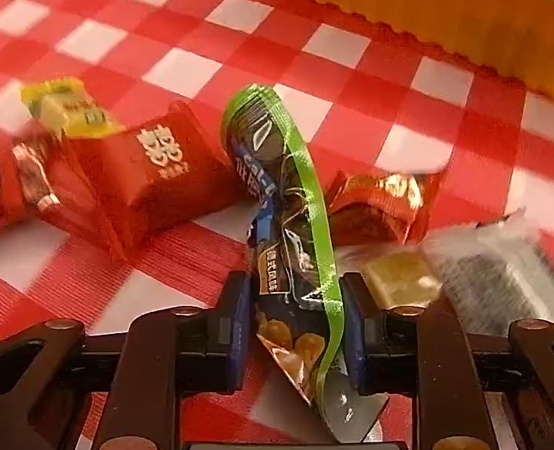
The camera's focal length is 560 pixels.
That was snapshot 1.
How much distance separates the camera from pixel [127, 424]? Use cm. 6.6 centimeters
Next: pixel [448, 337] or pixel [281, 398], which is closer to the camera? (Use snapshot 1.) Pixel [448, 337]
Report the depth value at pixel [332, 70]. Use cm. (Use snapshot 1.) 25.7 centimeters
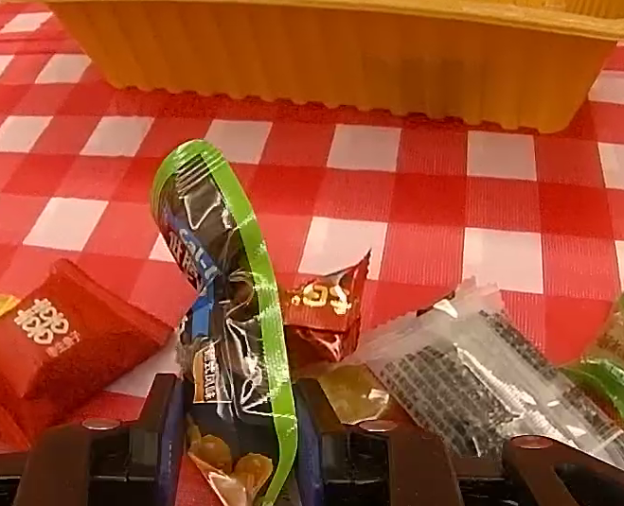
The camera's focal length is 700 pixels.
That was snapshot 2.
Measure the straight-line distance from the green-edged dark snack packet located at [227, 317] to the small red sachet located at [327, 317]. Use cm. 6.0 centimeters
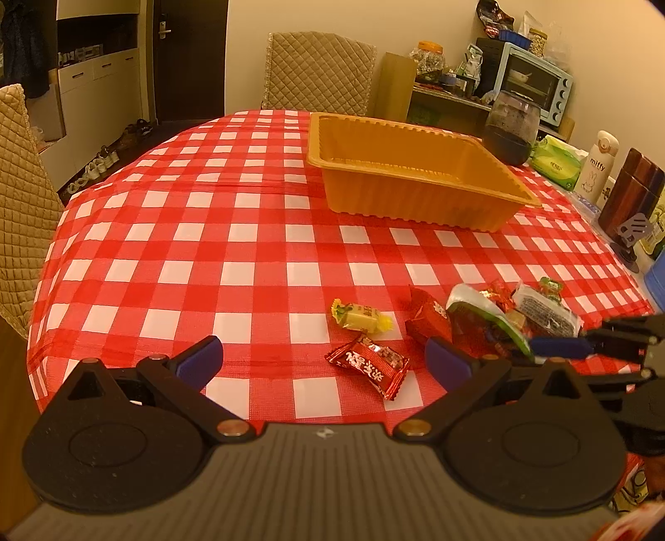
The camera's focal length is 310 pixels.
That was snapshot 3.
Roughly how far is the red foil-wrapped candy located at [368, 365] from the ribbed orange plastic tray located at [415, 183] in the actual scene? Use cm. 18.8 centimeters
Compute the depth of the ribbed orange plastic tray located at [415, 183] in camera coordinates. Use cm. 29.0 centimeters
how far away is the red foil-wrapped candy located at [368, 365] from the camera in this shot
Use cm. 18.6 centimeters
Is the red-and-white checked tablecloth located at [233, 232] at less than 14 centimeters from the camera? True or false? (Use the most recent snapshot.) False
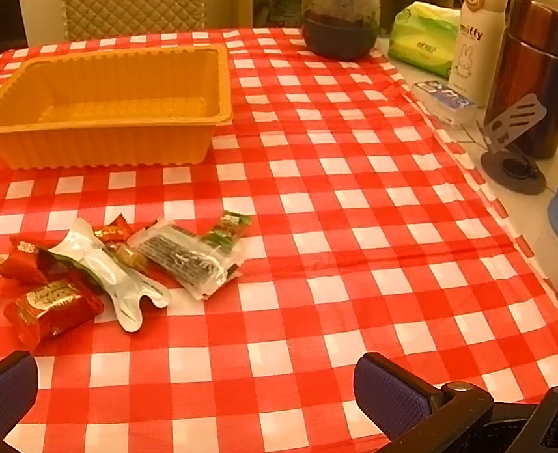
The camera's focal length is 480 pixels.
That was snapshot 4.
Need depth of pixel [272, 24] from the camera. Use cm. 151.7 centimeters
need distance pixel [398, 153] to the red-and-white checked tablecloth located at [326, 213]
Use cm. 14.8 centimeters
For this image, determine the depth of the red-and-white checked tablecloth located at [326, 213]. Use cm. 45.5 centimeters
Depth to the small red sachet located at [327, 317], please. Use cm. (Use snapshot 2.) 20.0 centimeters
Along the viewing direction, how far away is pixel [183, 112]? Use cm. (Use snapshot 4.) 58.8 centimeters
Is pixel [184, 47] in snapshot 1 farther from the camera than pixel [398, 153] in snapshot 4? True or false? False
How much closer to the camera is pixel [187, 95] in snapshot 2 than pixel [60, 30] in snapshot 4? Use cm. 115.3 centimeters
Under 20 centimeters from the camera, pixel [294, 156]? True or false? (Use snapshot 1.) True
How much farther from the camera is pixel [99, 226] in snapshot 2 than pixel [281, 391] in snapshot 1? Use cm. 10.3 centimeters
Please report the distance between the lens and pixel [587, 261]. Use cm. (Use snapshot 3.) 34.6 centimeters
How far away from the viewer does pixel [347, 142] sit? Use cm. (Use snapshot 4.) 55.2 centimeters
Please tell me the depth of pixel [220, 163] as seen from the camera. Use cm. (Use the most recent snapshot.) 50.7 centimeters
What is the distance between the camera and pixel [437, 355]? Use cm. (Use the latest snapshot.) 34.1 centimeters
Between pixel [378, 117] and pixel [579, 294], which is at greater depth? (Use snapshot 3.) Pixel [378, 117]
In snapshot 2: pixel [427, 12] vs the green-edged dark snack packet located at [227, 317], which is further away Pixel [427, 12]
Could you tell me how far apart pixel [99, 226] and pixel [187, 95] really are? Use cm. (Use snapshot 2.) 8.9 centimeters
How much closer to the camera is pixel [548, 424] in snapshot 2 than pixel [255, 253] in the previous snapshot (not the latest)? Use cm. 10.8 centimeters
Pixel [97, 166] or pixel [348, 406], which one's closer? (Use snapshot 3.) Pixel [348, 406]
